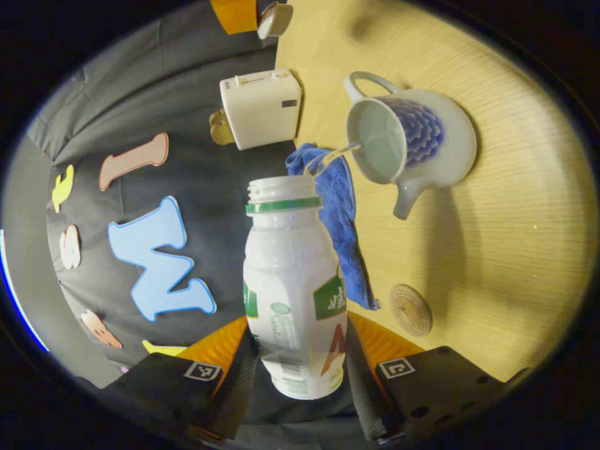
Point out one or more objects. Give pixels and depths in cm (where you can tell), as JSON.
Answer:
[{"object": "white water bottle", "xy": [294, 288]}, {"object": "round wooden coaster", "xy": [410, 310], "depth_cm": 23.5}]

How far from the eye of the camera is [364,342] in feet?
0.288

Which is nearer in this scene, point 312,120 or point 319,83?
point 319,83

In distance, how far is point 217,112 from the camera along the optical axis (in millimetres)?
503

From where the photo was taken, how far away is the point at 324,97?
0.300 m

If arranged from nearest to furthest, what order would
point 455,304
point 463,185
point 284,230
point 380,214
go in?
point 284,230, point 463,185, point 455,304, point 380,214

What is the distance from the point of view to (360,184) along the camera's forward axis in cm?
29.0

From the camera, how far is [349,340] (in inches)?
3.88

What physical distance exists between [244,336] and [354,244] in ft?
0.960

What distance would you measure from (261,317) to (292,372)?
55 mm

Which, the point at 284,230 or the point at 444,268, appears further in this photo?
the point at 444,268

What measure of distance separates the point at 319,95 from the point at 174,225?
518 millimetres

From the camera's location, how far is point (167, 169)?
48.9 cm

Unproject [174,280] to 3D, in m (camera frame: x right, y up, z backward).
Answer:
(-0.359, -0.179, -0.468)

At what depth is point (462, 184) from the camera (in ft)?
0.407

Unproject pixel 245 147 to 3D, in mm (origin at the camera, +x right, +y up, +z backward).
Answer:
(-153, 251, -516)

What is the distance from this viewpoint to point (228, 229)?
0.513 m

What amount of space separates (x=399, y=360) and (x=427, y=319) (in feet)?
0.663
